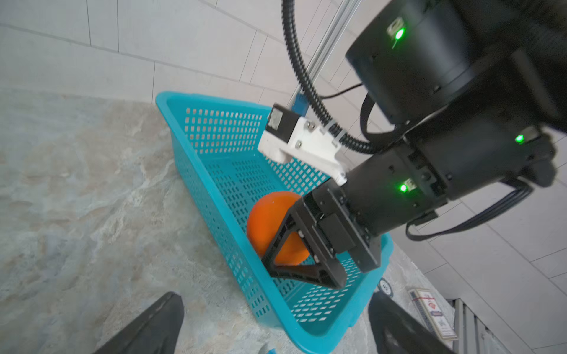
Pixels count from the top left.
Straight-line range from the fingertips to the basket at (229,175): 316 millimetres.
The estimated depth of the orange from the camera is 216 millimetres.
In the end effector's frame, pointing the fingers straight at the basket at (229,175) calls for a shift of 90 millimetres to the left and 70 millimetres down.
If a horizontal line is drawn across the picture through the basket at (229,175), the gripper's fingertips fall below it.
